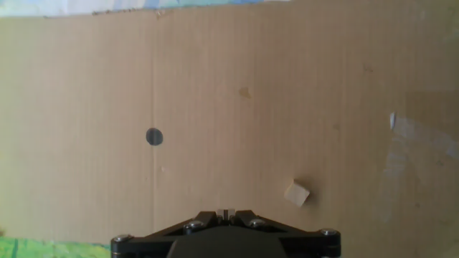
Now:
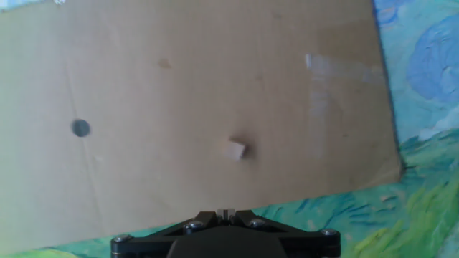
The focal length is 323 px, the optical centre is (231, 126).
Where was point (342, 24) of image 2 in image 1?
[436, 91]
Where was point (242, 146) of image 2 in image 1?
[307, 192]
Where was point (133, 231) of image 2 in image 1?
hidden
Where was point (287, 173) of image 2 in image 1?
[346, 231]
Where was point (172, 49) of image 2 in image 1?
[256, 81]
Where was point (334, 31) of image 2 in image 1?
[426, 97]
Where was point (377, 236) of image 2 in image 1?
out of view
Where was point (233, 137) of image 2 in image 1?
[297, 179]
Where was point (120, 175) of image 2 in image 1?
[179, 190]
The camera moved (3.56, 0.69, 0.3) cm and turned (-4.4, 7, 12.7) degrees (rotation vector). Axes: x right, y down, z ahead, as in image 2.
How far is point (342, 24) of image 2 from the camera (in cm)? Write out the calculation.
In image 1: (436, 91)
Lens distortion: small
With the camera's turn undone = (436, 91) rotated by (4.4, -7, -12.7) degrees = (373, 31)
Shift in x = 373 − 342 = 31 px
Pixels from centre = 373 − 231 = 142 px
Depth = (focal length × move right − pixels from centre × move ahead) ÷ shift = (323 × 3.56 − 142 × 0.3) ÷ 31 = (1149.88 − 42.6) ÷ 31 = 1107.28 ÷ 31 = 35.7 cm
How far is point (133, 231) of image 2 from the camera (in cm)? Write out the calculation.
In image 1: hidden, so can't triangulate
Estimated depth ≈ 38.8 cm
